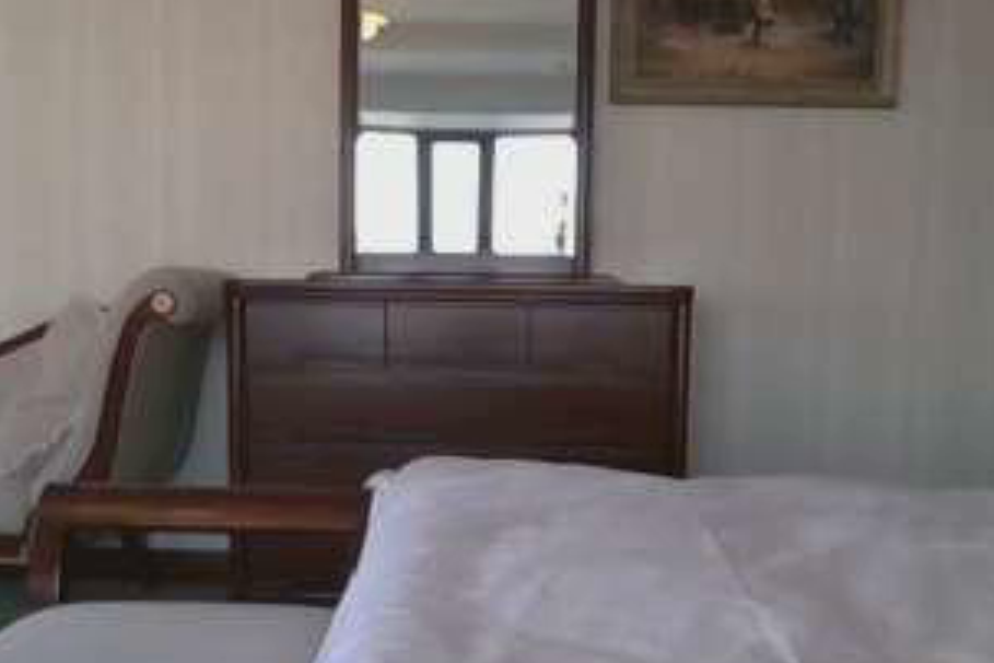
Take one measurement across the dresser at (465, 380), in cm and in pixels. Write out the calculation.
Actual size ≈ 113.7 cm
Opposite edges: (231, 380), (687, 380)
Size in pixels = 687 - 231 = 456 px
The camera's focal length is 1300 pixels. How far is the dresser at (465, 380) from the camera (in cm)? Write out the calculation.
Depth = focal length * actual size / size in pixels = 1300 * 113.7 / 456 = 324.1 cm
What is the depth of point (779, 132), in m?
3.62
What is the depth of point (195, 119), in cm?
363.0
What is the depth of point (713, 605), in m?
0.98
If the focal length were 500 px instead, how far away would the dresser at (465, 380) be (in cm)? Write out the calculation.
Depth = focal length * actual size / size in pixels = 500 * 113.7 / 456 = 124.7 cm
